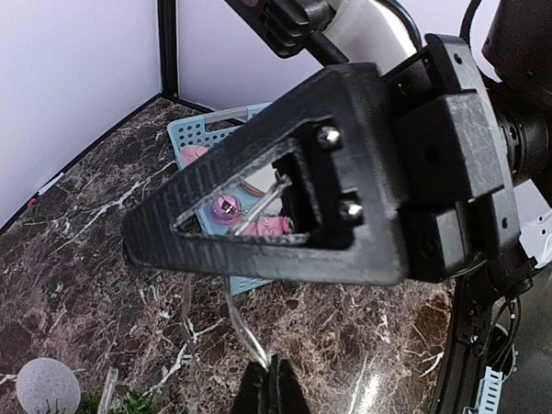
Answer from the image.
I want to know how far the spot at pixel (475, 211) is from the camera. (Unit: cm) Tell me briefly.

About 7.3 cm from the camera.

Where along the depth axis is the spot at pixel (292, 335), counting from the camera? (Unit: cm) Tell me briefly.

Around 38.3 cm.

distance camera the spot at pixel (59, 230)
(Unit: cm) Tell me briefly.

Close to 41.8 cm.

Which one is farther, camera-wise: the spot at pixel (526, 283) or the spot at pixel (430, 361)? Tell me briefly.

The spot at pixel (430, 361) is more distant.

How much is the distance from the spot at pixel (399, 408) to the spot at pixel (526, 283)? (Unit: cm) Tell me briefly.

That's roughly 23.9 cm.

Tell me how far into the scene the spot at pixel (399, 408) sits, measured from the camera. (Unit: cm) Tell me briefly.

Depth: 33.1 cm.

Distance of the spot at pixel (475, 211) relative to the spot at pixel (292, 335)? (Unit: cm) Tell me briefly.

Close to 35.3 cm.

